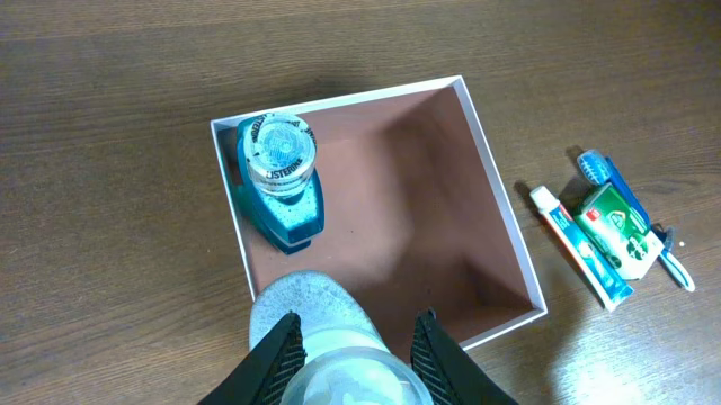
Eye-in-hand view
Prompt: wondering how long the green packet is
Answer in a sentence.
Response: My estimate is 90 millimeters.

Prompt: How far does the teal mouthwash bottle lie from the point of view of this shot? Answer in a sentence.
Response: I'd estimate 159 millimeters.

